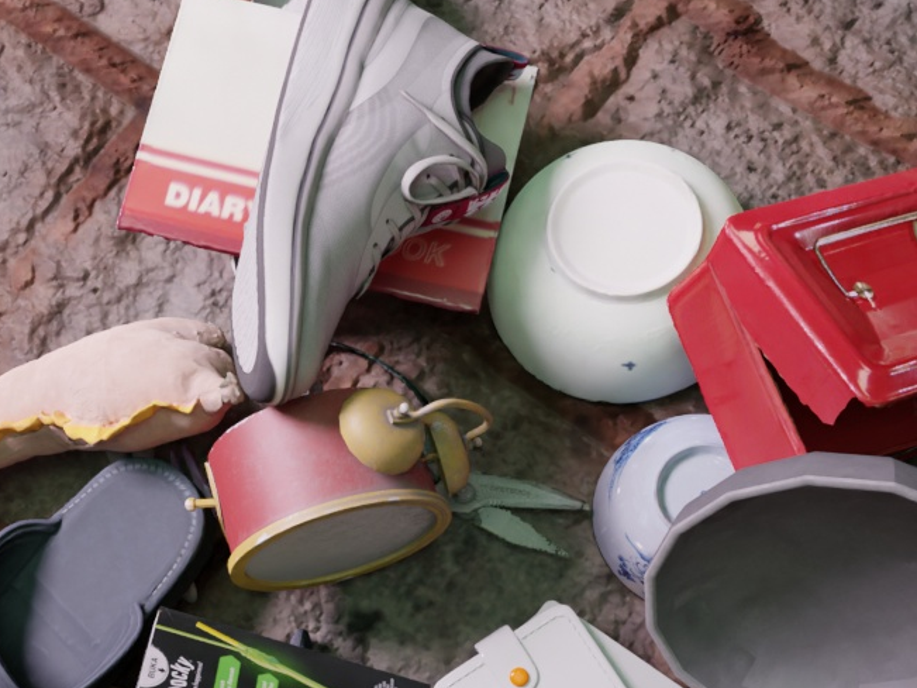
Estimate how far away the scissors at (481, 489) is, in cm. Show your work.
Opposite edges: (335, 341), (570, 511)
Real size across the line of sight ~ 16.6 cm
Apparent size = sqrt((570 - 335)**2 + (511 - 341)**2) = 290 px
Focal length ~ 1290 px
Distance from the camera = focal length * real size / apparent size = 1290 * 16.6 / 290 = 73.8 cm
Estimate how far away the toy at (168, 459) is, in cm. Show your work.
Opposite edges: (121, 453), (196, 600)
Real size across the line of sight ~ 9.5 cm
Apparent size = sqrt((196 - 121)**2 + (600 - 453)**2) = 165 px
Distance from the camera = focal length * real size / apparent size = 1290 * 9.5 / 165 = 74.3 cm
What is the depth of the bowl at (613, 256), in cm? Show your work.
Opposite edges: (618, 139), (617, 404)
Real size across the line of sight ~ 14.8 cm
Apparent size = sqrt((618 - 617)**2 + (404 - 139)**2) = 265 px
Distance from the camera = focal length * real size / apparent size = 1290 * 14.8 / 265 = 72.0 cm
